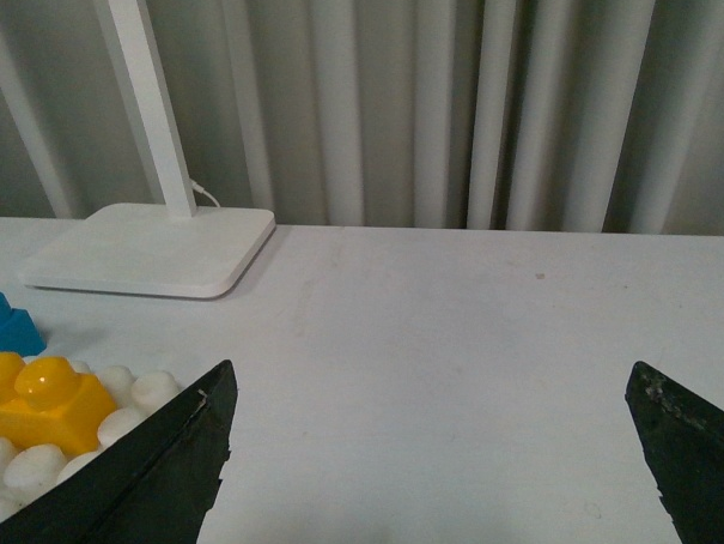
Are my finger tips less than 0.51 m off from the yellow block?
yes
